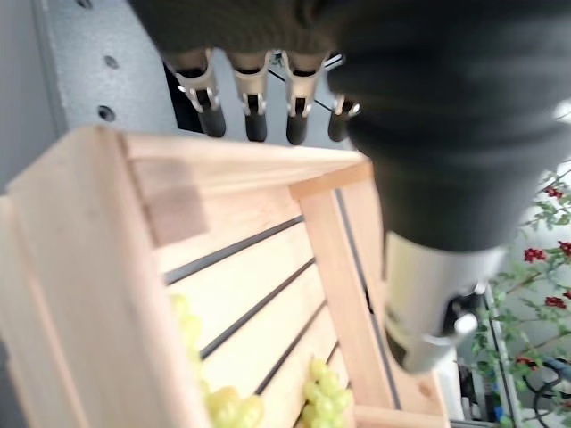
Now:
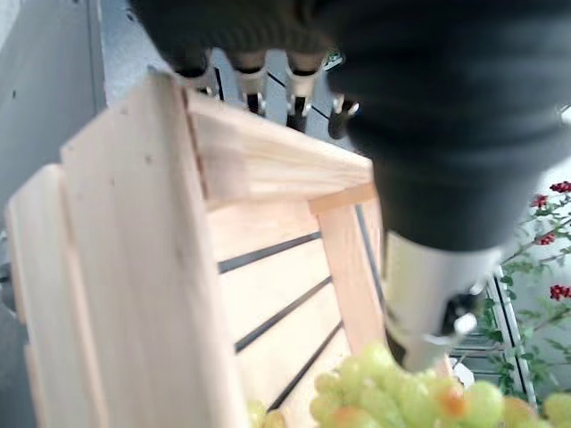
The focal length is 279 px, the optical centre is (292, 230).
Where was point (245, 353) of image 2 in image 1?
[232, 341]
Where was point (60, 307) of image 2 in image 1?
[38, 335]
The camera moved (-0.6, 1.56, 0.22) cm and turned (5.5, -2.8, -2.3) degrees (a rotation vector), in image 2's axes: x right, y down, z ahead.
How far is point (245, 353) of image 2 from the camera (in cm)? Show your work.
In image 1: (232, 341)
Lens distortion: small
Without the rotation = (232, 341) rotated by (-5.5, 2.8, 2.3) degrees = (239, 370)
Disparity in y = 370 - 353 = 17 px
Pixels from centre = 370 - 230 = 140 px
Depth = (focal length * move down - pixels from centre * move ahead) / disparity = (279 * 1.56 - 140 * 0.22) / 17 = (435.24 - 30.8) / 17 = 404.44 / 17 = 23.8 cm
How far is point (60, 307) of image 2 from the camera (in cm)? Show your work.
In image 1: (38, 335)
Lens distortion: small
Without the rotation = (38, 335) rotated by (-5.5, 2.8, 2.3) degrees = (48, 351)
Disparity in y = 351 - 307 = 44 px
Pixels from centre = 351 - 230 = 121 px
Depth = (focal length * move down - pixels from centre * move ahead) / disparity = (279 * 1.56 - 121 * 0.22) / 44 = (435.24 - 26.62) / 44 = 408.62 / 44 = 9.3 cm
